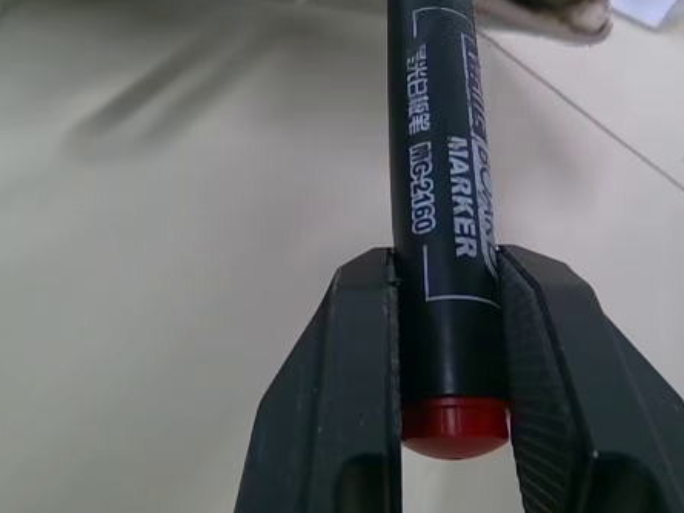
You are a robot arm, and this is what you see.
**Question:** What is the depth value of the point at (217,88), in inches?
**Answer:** 7.9 in.

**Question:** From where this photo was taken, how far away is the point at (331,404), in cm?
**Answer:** 6.3 cm.

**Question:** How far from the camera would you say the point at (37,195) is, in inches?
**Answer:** 6.5 in.

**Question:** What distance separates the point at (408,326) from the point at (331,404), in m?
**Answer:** 0.027 m.

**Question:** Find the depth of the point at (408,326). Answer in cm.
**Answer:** 8.7 cm.

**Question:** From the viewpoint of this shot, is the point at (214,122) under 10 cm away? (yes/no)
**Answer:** No.

